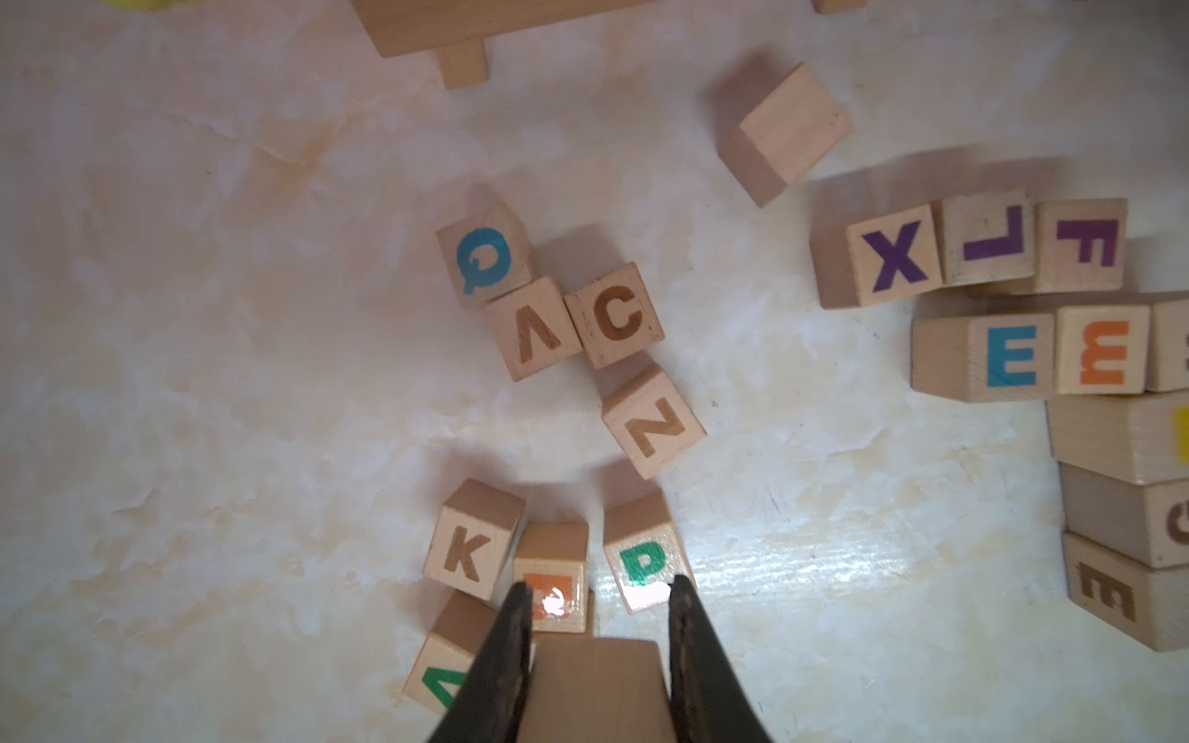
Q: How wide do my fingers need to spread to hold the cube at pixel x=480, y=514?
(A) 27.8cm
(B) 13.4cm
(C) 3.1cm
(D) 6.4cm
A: (C)
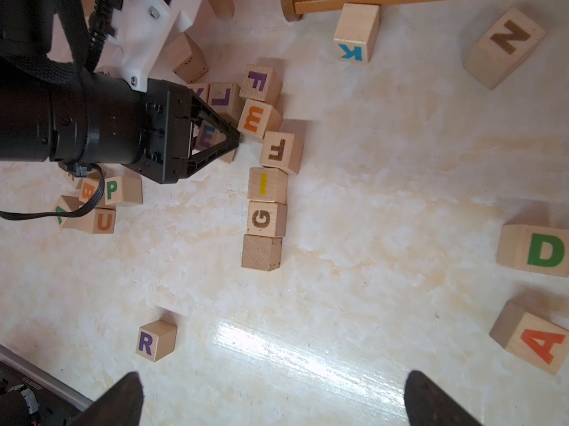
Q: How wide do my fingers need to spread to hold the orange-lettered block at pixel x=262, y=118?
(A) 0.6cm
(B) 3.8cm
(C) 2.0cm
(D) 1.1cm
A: (B)
